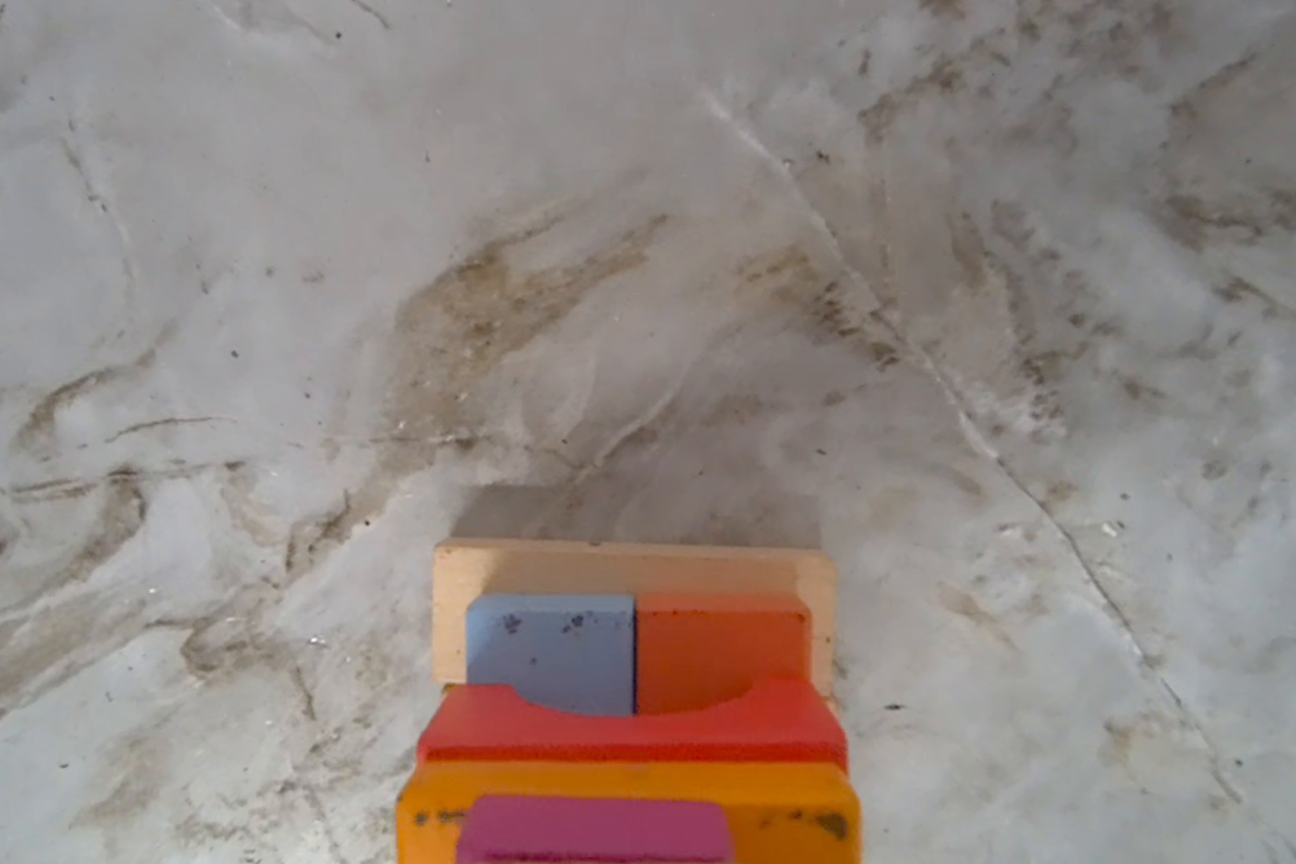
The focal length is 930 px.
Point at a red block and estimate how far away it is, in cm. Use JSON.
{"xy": [633, 738], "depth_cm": 12.8}
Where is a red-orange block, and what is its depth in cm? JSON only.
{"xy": [720, 651], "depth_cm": 15.6}
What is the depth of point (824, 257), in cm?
18.0
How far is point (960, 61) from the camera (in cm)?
17.7
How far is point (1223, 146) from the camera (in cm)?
17.6
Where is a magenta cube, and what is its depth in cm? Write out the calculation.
Pixel: (592, 830)
Opposite edges: (458, 836), (726, 824)
Size in the image = sqrt((726 - 458)^2 + (836 - 824)^2) = 268 px
True size: about 3.1 cm
Depth = focal length * true size / size in the image = 930 * 3.1 / 268 = 10.8 cm
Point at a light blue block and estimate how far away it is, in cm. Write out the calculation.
Pixel: (551, 656)
Opposite edges: (467, 656), (636, 656)
Size in the image = 636 - 467 = 169 px
True size: about 2.9 cm
Depth = focal length * true size / size in the image = 930 * 2.9 / 169 = 16.0 cm
